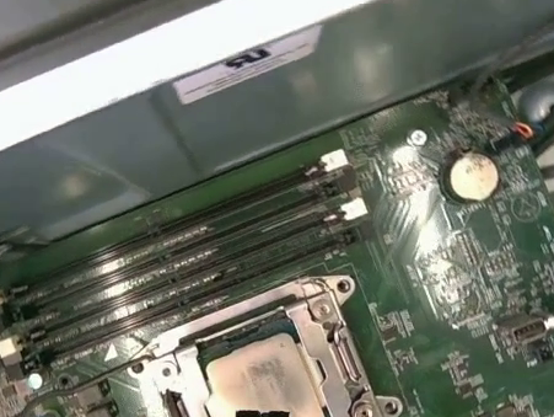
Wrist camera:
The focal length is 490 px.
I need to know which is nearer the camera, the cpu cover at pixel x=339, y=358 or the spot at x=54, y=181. the spot at x=54, y=181
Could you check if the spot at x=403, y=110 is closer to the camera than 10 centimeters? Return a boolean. false
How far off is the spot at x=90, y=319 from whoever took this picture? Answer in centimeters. roughly 19.7 centimeters
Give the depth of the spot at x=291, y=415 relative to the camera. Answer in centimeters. roughly 19.4 centimeters
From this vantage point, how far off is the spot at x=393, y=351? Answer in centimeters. roughly 20.8 centimeters
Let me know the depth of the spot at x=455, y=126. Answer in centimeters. roughly 21.6 centimeters
